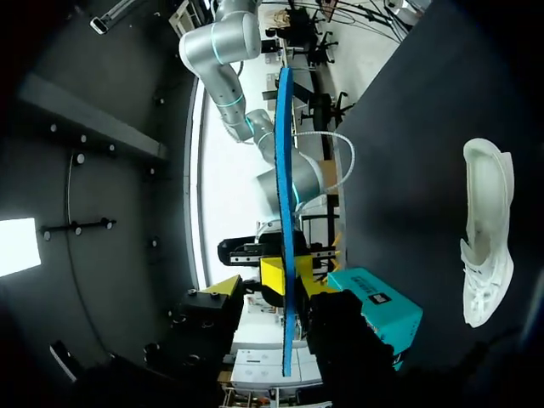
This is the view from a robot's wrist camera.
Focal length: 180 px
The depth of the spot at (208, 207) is 3266 millimeters.
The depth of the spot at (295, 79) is 3204 millimeters.
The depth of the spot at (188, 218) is 2876 millimeters.
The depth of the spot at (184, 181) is 2900 millimeters.
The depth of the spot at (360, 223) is 684 millimeters.
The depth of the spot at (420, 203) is 328 millimeters.
